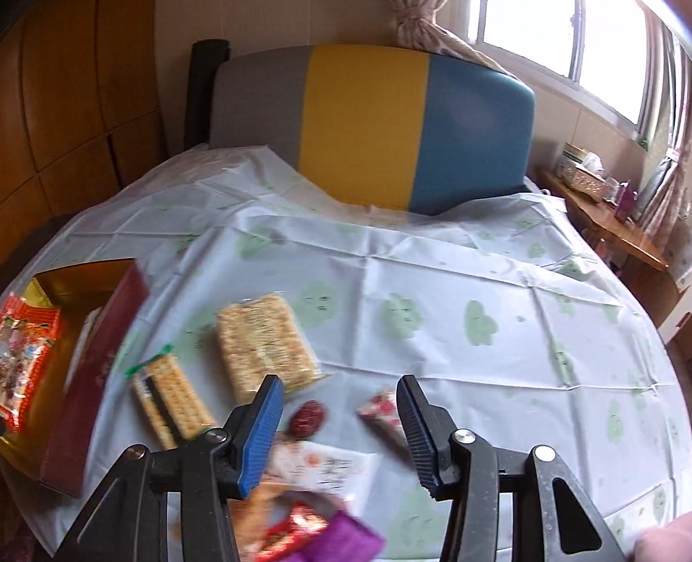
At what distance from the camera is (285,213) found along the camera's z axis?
54.5cm

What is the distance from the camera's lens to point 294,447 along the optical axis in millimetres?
179

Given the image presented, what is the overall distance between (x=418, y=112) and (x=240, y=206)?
610 millimetres

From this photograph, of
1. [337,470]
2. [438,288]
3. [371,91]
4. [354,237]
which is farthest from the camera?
[371,91]

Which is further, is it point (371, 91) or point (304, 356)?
point (371, 91)

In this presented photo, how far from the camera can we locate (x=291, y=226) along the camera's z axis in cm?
40.6

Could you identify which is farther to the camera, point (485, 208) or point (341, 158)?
point (341, 158)

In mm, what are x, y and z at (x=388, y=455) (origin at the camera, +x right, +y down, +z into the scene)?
(34, 135, 190)

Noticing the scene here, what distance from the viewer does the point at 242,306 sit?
26.3cm

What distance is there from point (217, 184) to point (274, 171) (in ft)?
0.834

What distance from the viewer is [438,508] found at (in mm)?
155

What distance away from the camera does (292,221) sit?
422 millimetres

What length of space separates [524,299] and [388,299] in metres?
0.200

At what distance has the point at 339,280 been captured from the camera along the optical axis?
33.4 cm

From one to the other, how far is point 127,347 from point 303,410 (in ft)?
0.688

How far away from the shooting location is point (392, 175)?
84.5 cm

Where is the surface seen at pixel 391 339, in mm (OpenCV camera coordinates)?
(46, 59, 278)

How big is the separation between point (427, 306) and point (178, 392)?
26.9 centimetres

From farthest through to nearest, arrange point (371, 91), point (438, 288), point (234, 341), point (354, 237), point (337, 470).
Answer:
point (371, 91)
point (354, 237)
point (438, 288)
point (234, 341)
point (337, 470)

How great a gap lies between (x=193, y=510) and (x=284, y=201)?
648 millimetres

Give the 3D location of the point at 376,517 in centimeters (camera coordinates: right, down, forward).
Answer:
(2.3, 16.8, 15.1)

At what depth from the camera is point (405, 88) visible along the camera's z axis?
27.64 inches

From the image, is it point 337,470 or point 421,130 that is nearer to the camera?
point 337,470
